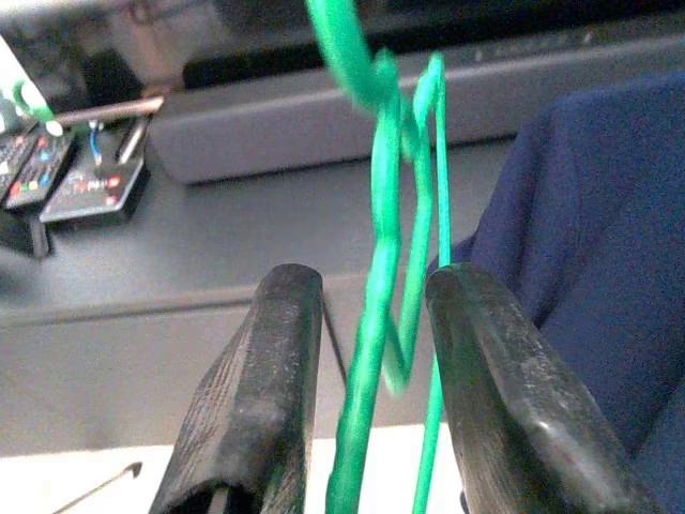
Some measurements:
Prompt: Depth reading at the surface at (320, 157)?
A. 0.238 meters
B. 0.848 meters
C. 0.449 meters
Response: C

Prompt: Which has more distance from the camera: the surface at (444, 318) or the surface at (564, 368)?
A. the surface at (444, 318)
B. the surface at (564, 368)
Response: A

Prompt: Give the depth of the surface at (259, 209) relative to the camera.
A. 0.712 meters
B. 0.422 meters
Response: B

